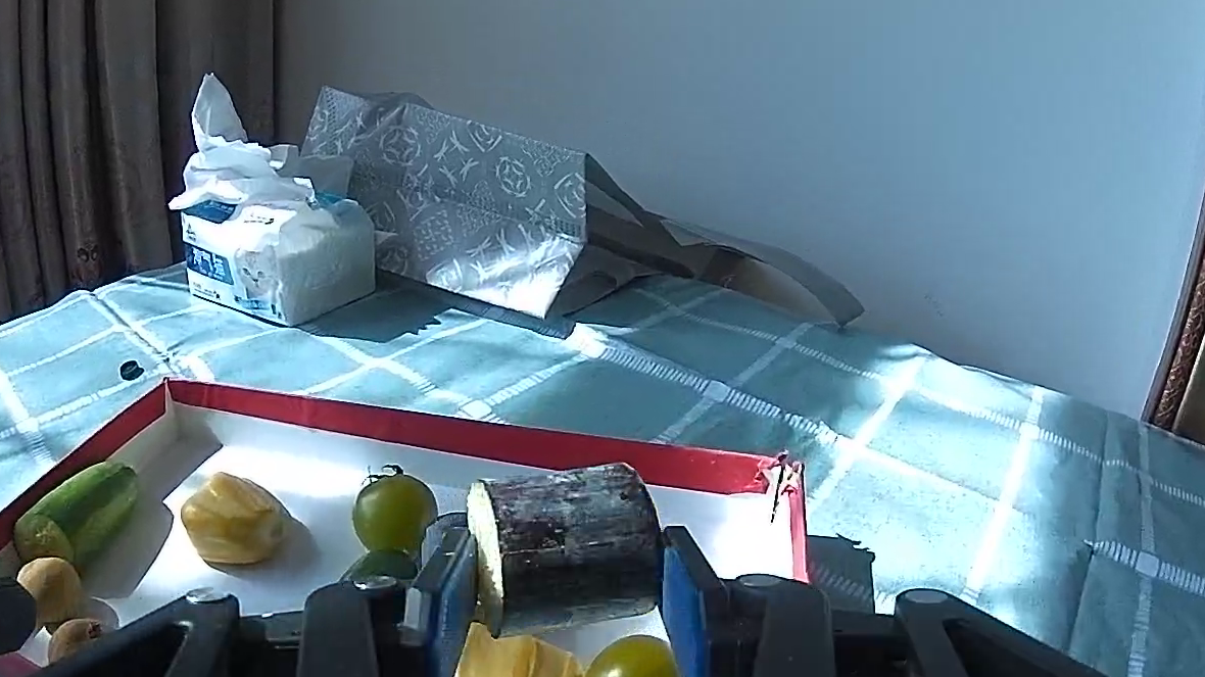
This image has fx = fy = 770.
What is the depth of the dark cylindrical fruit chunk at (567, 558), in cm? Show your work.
Physical size ≈ 2.8 cm
Edges: (557, 472), (576, 625)
Size in the image = √((576 − 557)² + (625 − 472)²) = 154 px
Distance from the camera = focal length × physical size ÷ size in the image = 770 × 2.8 ÷ 154 = 14.0 cm
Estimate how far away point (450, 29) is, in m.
0.91
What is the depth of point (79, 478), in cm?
28.3
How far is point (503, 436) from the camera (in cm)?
34.2
